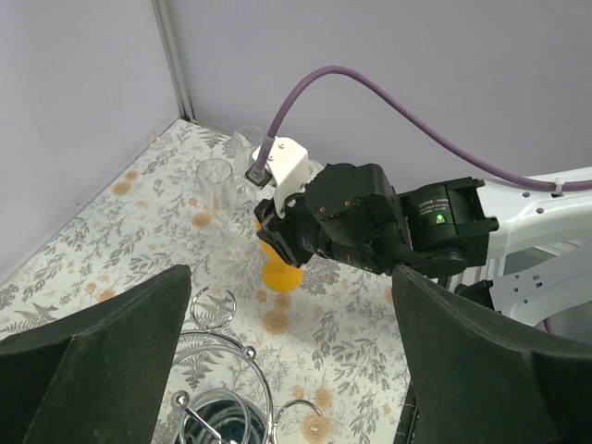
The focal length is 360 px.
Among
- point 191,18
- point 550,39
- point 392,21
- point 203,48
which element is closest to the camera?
point 550,39

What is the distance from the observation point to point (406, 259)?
0.33 m

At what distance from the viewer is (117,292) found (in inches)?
25.01

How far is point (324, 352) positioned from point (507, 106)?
517 mm

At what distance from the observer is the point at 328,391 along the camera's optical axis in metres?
0.56

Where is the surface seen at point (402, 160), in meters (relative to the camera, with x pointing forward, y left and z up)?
(0.786, -0.228, 0.145)

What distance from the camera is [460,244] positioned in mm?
318

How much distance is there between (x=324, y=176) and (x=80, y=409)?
0.903 feet

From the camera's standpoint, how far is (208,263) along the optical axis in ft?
2.23

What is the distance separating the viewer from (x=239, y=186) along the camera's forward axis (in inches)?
31.23

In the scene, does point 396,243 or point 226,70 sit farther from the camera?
point 226,70

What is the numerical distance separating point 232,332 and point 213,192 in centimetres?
23.9

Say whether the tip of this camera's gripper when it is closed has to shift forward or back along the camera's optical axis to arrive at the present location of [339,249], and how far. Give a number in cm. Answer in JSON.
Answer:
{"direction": "forward", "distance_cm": 21.6}

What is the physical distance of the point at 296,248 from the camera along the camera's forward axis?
1.386ft

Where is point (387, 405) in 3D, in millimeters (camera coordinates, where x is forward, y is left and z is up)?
(546, -135, -273)

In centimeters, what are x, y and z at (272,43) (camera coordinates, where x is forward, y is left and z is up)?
(70.9, 5.2, 36.3)

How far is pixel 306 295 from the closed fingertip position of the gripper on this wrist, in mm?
509

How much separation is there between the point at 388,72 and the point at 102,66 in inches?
21.05

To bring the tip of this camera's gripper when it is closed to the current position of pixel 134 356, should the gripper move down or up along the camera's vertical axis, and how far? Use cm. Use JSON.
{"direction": "down", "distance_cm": 1.7}

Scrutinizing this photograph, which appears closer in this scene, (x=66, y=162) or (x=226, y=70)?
(x=66, y=162)

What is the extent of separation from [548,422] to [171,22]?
0.90 metres

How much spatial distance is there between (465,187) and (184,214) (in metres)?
0.57

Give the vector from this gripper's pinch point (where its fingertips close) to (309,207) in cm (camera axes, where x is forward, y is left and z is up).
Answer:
(16.6, -1.3, 3.5)

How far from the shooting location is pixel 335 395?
552mm

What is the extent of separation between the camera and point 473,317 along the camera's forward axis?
0.297 feet

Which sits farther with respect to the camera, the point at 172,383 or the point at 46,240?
the point at 46,240

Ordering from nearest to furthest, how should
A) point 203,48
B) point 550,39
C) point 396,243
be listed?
point 396,243 < point 550,39 < point 203,48
